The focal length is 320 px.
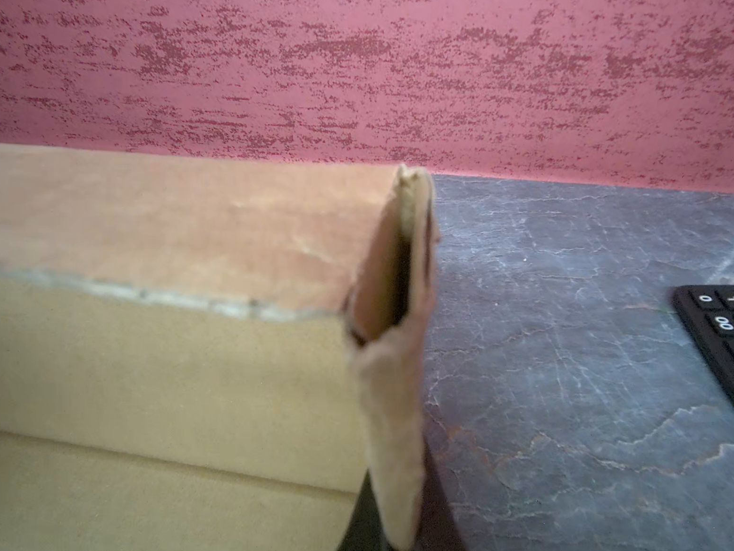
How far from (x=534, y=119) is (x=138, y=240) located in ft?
1.343

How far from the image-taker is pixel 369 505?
69 millimetres

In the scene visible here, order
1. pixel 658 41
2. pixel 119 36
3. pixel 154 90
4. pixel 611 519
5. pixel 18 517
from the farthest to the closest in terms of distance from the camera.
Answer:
1. pixel 154 90
2. pixel 119 36
3. pixel 658 41
4. pixel 18 517
5. pixel 611 519

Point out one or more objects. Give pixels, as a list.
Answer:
- upright back wall (169, 226)

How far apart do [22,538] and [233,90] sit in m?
0.414

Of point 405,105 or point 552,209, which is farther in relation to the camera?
point 405,105

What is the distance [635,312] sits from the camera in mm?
229

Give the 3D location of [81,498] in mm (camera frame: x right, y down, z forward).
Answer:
(-141, 104, 176)

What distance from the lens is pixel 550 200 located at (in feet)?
1.111

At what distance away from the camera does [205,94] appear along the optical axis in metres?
0.425

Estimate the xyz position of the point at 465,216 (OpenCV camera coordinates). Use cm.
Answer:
(10.5, -5.8, 32.6)

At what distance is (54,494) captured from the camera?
179 mm

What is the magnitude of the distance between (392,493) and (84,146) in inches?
26.57

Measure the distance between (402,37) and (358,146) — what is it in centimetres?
12.9

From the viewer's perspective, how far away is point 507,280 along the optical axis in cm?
26.2

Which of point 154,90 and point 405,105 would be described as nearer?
point 405,105

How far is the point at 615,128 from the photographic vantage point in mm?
338

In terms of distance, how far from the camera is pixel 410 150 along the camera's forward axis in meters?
0.411
